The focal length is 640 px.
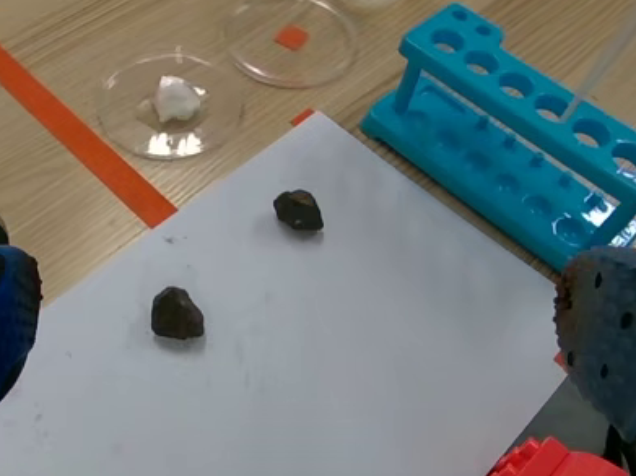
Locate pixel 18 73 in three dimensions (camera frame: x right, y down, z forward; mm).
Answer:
(-196, -109, 407)

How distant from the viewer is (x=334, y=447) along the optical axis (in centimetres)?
29.9

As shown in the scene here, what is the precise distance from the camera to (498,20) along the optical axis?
0.50m

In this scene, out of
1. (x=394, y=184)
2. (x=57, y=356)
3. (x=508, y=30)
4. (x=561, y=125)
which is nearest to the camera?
(x=57, y=356)

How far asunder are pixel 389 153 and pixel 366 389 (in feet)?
0.52

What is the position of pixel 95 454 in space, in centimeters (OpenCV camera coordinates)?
(-10.2, 10.0, 27.9)

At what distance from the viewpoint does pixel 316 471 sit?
0.29 meters

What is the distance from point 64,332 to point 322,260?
0.14 meters

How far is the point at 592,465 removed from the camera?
11.33 inches

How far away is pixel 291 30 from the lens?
464mm

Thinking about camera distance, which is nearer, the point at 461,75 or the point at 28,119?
the point at 461,75

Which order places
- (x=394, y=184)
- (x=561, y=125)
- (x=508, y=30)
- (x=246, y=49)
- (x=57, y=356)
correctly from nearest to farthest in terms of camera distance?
(x=57, y=356) → (x=561, y=125) → (x=394, y=184) → (x=246, y=49) → (x=508, y=30)

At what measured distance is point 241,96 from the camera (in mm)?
420

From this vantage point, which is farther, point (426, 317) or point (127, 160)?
point (127, 160)

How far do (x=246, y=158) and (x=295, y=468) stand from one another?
0.620 feet

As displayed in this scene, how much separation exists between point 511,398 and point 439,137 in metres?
0.16

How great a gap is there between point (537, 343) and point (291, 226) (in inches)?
5.72

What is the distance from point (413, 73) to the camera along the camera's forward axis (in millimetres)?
383

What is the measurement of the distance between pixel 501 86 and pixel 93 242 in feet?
0.77

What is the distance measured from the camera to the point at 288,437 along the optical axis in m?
0.30

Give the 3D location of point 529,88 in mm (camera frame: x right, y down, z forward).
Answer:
(109, -77, 352)

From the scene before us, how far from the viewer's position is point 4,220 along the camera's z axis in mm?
343
